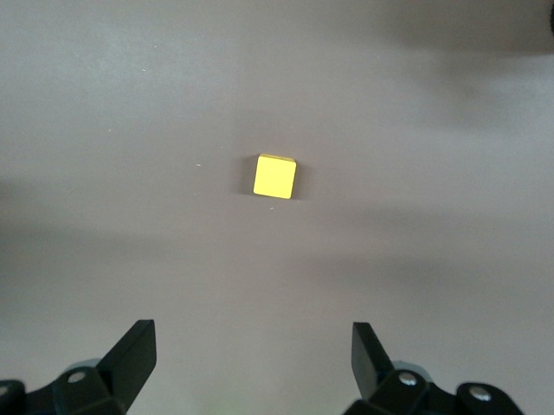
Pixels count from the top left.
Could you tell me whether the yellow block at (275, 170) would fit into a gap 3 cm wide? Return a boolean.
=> False
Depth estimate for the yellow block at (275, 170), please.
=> Estimated at 433 mm.
